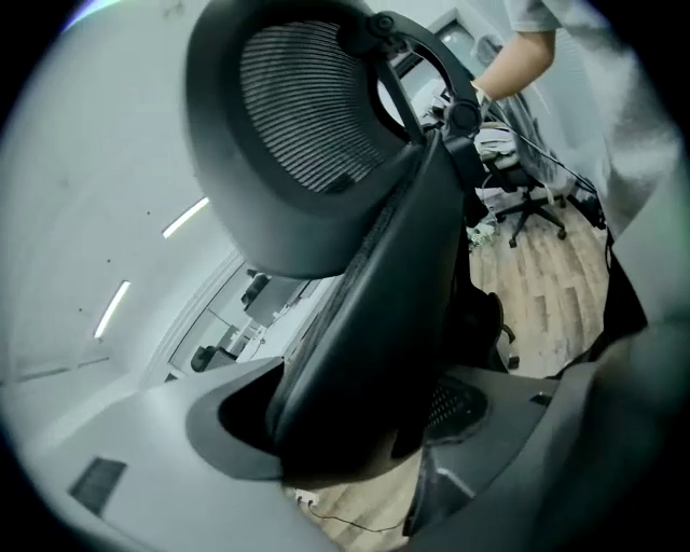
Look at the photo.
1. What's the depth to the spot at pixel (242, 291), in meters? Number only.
3.95
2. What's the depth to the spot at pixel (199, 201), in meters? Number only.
2.12
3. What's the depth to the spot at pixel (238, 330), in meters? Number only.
3.35
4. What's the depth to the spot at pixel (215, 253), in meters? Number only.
3.34
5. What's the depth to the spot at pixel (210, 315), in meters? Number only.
3.42
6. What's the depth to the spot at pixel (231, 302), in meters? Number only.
3.76
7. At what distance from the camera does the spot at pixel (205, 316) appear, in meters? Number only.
3.34
